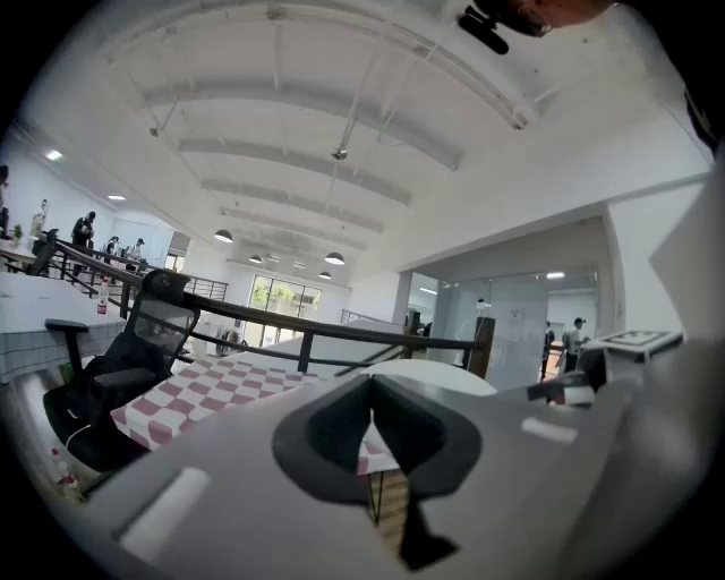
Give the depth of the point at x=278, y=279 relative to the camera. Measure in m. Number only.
5.589
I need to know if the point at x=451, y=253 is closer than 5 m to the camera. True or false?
True.
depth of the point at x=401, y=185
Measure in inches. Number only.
124.0
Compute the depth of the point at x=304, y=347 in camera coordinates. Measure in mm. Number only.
954
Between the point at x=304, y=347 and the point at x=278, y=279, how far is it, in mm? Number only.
5402
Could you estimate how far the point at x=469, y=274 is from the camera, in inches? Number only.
145.1
